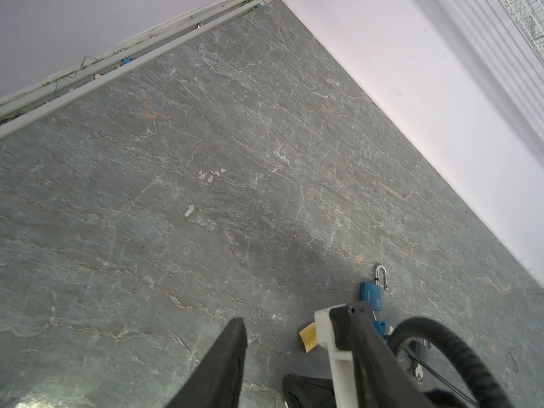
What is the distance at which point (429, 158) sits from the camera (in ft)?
1.868

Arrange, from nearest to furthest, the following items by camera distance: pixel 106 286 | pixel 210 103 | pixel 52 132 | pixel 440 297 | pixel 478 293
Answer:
pixel 106 286 → pixel 52 132 → pixel 210 103 → pixel 440 297 → pixel 478 293

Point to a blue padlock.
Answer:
(372, 295)

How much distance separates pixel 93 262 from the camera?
243 mm

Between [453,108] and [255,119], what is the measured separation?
18.47 inches

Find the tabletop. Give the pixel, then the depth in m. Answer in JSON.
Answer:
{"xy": [175, 211], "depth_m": 0.285}

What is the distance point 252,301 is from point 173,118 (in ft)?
0.808

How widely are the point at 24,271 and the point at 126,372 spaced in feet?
0.398

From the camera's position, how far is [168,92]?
33.0 cm

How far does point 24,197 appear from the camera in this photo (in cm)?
23.9

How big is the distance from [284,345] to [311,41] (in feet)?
1.834

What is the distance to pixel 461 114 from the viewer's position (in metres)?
0.489

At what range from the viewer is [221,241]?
0.295 m

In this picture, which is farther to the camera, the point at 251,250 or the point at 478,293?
the point at 478,293

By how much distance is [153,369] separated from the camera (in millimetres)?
234

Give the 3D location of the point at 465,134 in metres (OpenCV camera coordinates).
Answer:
(0.470, -0.158, 0.510)

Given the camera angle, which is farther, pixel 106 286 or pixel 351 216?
pixel 351 216

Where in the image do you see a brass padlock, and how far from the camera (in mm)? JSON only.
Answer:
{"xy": [308, 337], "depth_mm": 289}

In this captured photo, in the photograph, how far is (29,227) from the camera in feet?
0.765

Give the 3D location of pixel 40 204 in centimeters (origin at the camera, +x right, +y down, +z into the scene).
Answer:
(-21.9, 0.0, 24.1)
